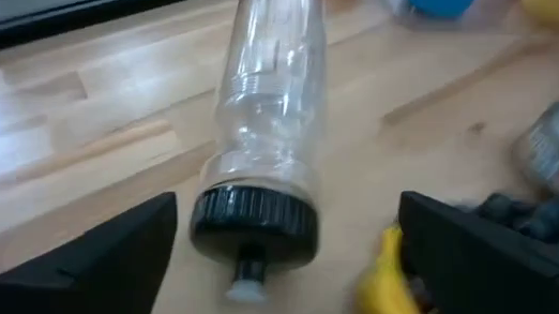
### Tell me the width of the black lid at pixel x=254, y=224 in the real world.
roughly 0.038 meters

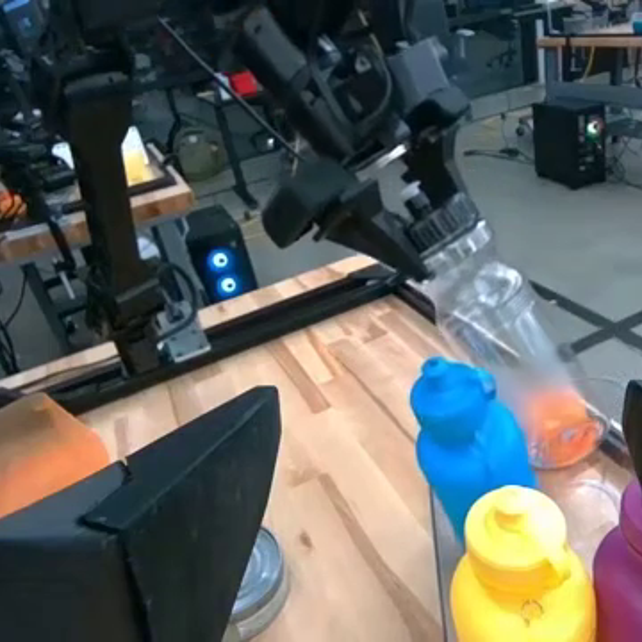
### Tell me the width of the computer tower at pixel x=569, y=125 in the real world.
roughly 0.425 meters

